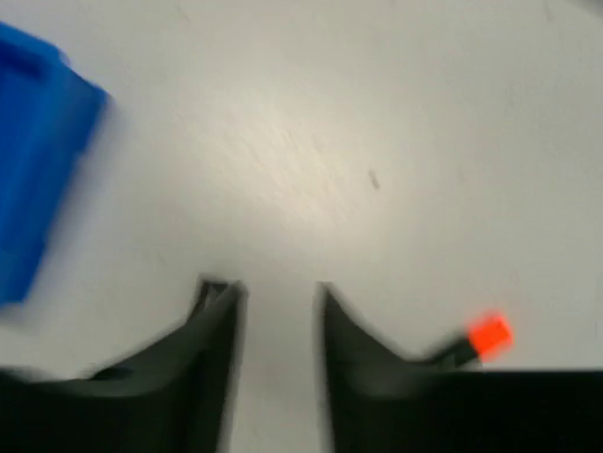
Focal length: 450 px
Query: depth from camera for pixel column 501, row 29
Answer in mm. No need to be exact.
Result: 384
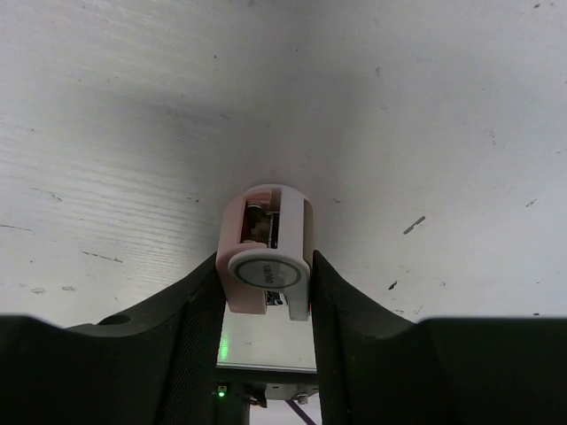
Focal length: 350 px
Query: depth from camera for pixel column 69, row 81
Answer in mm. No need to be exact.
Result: 85
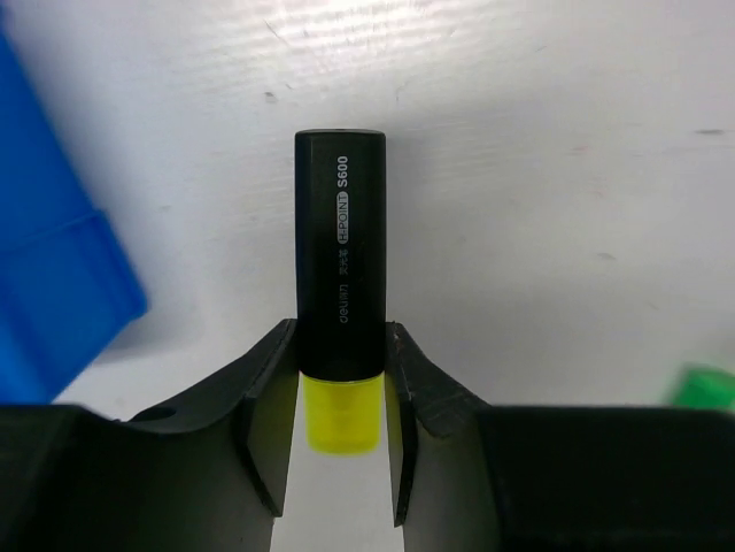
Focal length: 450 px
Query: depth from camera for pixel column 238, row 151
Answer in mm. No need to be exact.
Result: 194
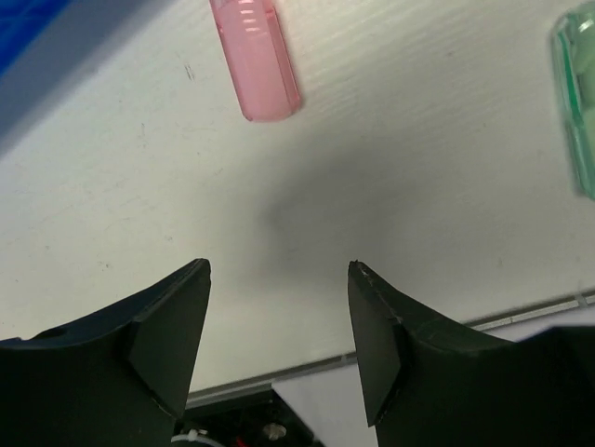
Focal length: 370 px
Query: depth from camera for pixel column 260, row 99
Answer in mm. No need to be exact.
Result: 169
